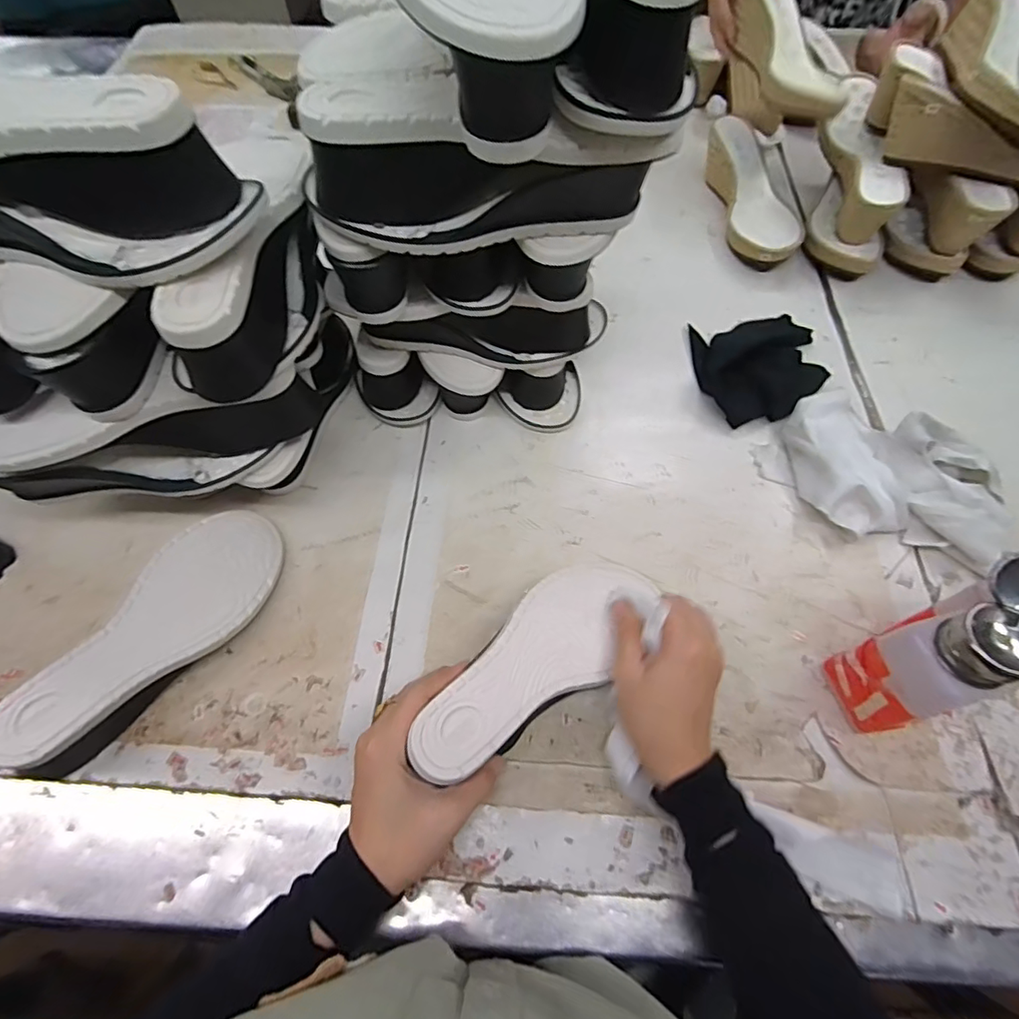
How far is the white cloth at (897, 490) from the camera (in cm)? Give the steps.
Edge pixels: (754, 453), (1010, 532)
Physical span: about 23.4 cm
Span in pixels = sqrt((1010 - 754)^2 + (532 - 453)^2) = 268 px
Focal length: about 530 px
Distance = focal length * physical span / span in pixels = 530 * 23.4 / 268 = 46.3 cm
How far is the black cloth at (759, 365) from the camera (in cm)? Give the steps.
Edge pixels: (701, 392), (826, 369)
Physical span: about 13.1 cm
Span in pixels = sqrt((826 - 701)^2 + (392 - 369)^2) = 127 px
Distance = focal length * physical span / span in pixels = 530 * 13.1 / 127 = 54.7 cm
